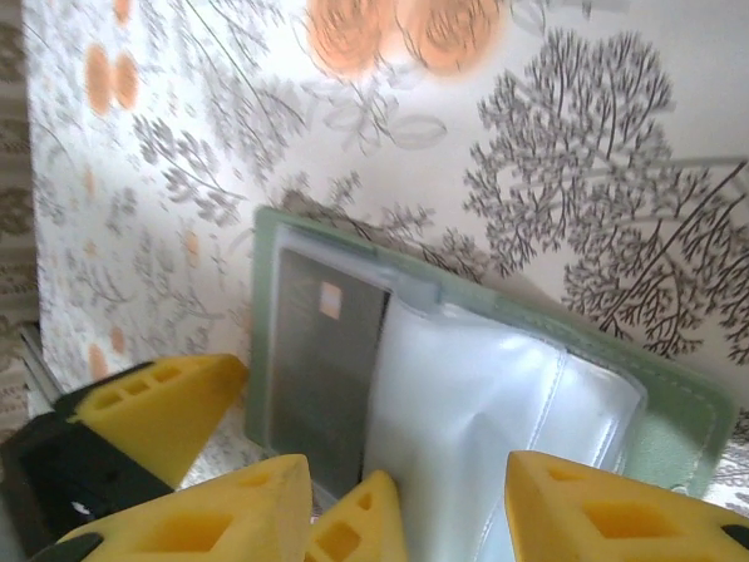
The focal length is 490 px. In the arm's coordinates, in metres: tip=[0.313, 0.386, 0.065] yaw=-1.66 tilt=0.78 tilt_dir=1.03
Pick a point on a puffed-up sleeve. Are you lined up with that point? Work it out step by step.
Puffed-up sleeve: at (499, 415)
Going straight down, the gripper lands at: (522, 408)
Offset right in the image ≈ -0.007 m
Offset up in the image ≈ -0.004 m
Image right, in the arm's axes = (cos(yaw), sin(yaw)) = (cos(-1.66), sin(-1.66)) = (-0.089, -0.996)
Image up, in the arm's axes = (-sin(yaw), cos(yaw)) = (0.996, -0.089)
Move = offset right × image right + offset up × image up = -0.007 × (-0.089, -0.996) + (-0.004) × (0.996, -0.089) = (-0.003, 0.007) m
New position = tip + move = (0.313, 0.386) + (-0.003, 0.007) = (0.310, 0.393) m
Distance to move = √((-0.003)² + 0.007²) = 0.008 m
Lined up (within 0.02 m)? 0.008 < 0.02, so yes
